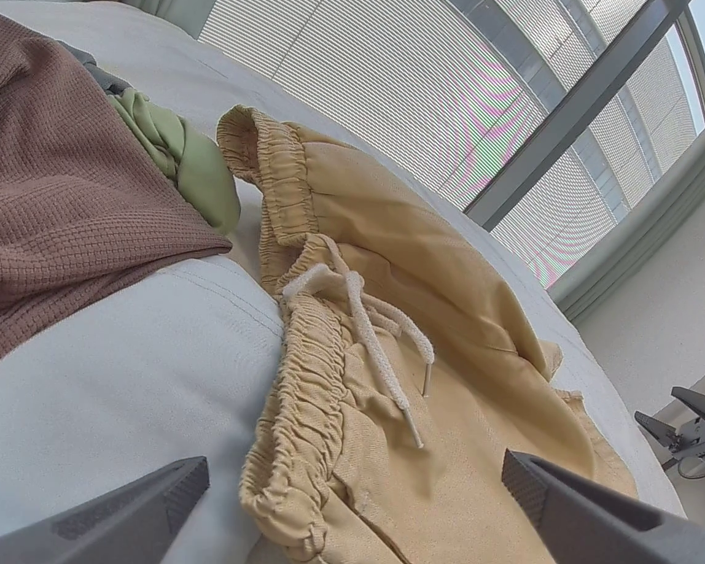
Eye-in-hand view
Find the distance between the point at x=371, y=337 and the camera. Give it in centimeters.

16.1

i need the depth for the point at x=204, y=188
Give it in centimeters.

18.0

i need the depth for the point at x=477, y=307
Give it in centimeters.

21.8

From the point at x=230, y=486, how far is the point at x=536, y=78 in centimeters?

161.3

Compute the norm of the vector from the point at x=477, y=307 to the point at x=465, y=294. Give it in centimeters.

1.4

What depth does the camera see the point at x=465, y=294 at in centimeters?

21.5

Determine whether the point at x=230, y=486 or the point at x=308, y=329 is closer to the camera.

point at x=230, y=486

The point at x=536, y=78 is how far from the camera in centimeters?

111.1

